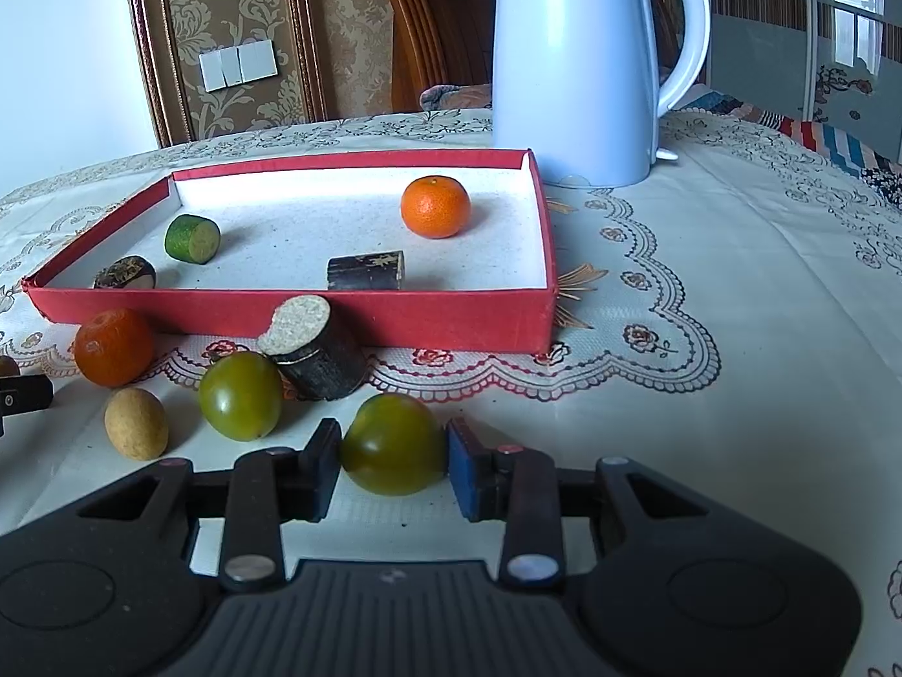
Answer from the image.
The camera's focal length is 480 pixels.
Query: Would the pale blue kettle have to shift right in the image to move horizontally toward the orange mandarin at (x=436, y=206)?
Result: no
Query: If the orange mandarin at (x=436, y=206) were pushed straight toward the pale blue kettle, which way would it move from the camera's view, right or left?
Result: right
